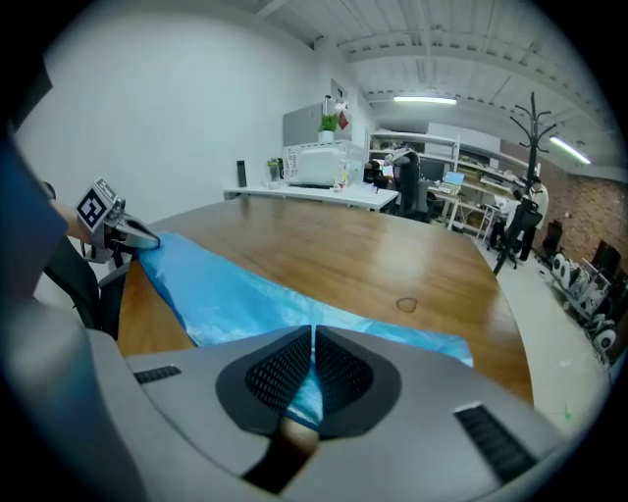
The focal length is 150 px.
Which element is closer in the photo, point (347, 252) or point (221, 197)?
point (347, 252)

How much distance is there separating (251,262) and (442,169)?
315.6 centimetres

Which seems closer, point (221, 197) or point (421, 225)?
point (421, 225)

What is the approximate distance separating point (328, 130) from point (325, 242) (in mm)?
832

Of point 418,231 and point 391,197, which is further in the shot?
point 391,197

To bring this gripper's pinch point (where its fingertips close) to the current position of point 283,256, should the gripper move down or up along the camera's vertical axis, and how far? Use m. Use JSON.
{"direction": "up", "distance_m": 0.042}

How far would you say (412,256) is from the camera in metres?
0.214

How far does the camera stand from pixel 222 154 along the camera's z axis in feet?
3.082

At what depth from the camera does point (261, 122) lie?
106.1 cm

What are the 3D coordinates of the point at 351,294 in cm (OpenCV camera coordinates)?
(4.1, 4.9, 15.1)

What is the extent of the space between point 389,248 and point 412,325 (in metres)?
0.150

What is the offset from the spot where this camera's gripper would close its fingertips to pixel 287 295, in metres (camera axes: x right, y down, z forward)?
(-0.018, -0.008, 0.032)

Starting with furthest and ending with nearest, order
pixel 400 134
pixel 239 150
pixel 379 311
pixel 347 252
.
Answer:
1. pixel 400 134
2. pixel 239 150
3. pixel 347 252
4. pixel 379 311

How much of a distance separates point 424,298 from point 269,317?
6.49 inches

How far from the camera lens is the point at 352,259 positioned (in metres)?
0.211

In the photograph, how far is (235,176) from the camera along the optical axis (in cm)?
110.6

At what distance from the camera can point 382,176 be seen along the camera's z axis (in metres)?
2.001

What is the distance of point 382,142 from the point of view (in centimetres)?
276.3

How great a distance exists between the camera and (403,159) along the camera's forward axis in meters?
1.296

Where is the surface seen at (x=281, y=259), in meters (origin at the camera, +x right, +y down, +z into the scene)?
(-0.047, 0.015, 0.213)

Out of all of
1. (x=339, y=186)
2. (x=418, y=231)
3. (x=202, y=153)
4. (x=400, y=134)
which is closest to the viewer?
(x=418, y=231)

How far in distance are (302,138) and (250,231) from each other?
1316 mm

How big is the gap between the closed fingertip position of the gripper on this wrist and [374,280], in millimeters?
103

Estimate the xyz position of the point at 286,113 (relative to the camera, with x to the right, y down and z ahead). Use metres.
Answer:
(-0.278, -1.404, 1.190)

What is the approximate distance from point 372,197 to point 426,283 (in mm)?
482

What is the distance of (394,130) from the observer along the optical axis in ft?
10.229

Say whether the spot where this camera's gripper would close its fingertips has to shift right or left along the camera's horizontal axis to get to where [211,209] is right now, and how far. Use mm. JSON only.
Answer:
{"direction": "left", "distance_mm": 428}
